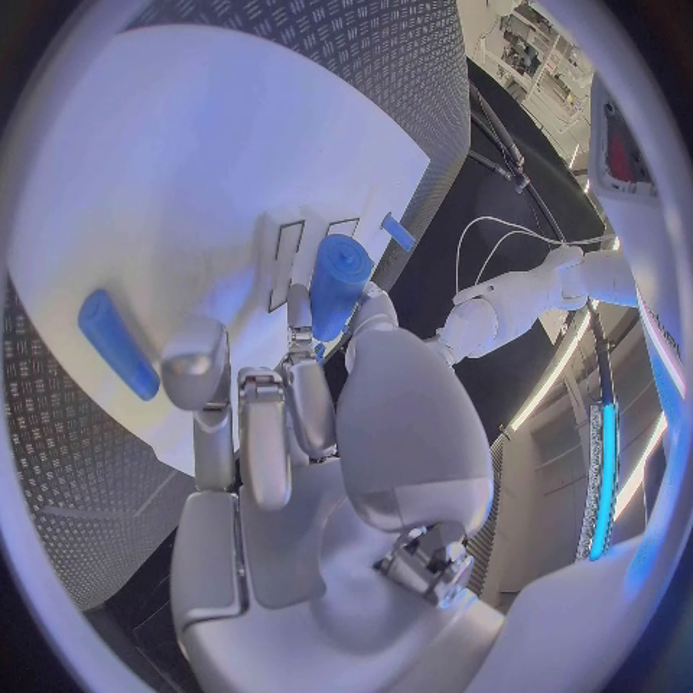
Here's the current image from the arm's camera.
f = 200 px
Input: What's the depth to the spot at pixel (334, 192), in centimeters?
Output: 12.4 centimeters
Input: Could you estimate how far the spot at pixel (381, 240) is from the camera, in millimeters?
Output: 270 millimeters
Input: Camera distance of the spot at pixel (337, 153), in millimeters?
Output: 100 millimeters
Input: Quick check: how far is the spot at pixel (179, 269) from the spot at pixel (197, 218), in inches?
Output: 0.8 inches
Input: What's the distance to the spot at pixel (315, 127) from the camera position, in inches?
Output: 3.0 inches
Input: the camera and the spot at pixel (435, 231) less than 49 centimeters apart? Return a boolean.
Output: false
